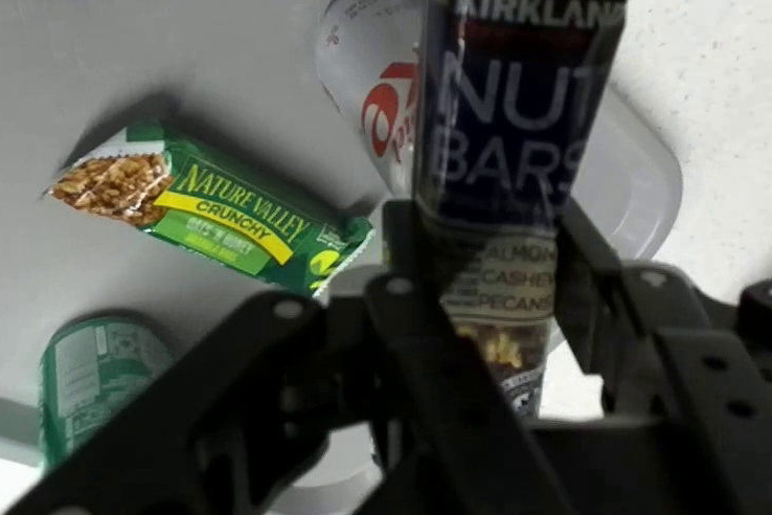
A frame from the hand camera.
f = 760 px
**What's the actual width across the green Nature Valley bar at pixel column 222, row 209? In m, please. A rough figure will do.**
0.04 m

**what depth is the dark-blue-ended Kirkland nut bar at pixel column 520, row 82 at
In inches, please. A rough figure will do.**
5 in

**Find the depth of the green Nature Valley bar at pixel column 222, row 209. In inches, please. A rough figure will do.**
12 in

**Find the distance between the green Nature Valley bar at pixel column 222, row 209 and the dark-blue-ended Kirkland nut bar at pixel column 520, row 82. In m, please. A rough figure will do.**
0.19 m

